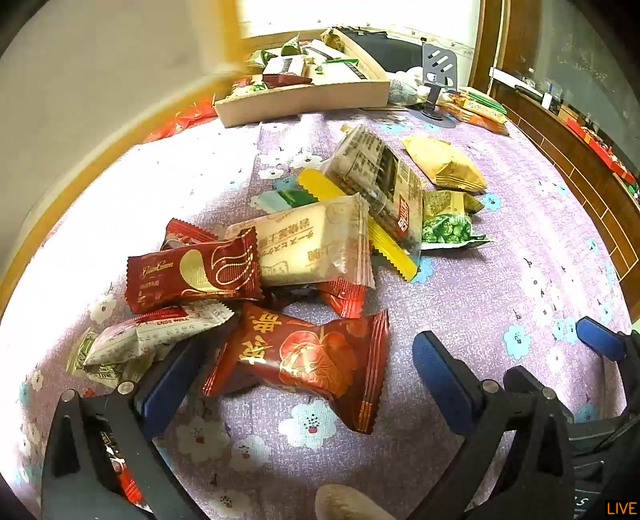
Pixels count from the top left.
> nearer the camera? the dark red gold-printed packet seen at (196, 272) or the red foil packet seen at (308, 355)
the red foil packet
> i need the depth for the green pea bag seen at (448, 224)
13.2 cm
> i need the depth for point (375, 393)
8.2 cm
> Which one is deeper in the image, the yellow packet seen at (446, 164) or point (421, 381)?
the yellow packet seen at (446, 164)
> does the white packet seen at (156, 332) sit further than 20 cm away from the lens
no
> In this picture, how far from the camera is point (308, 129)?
22.5 cm
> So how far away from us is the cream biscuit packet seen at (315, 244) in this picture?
9.9 cm
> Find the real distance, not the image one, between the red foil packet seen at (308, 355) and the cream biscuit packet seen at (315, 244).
4.4 cm
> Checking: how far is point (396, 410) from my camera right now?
9.2 cm
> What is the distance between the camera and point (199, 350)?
9.9 cm
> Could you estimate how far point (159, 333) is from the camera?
9.1 cm
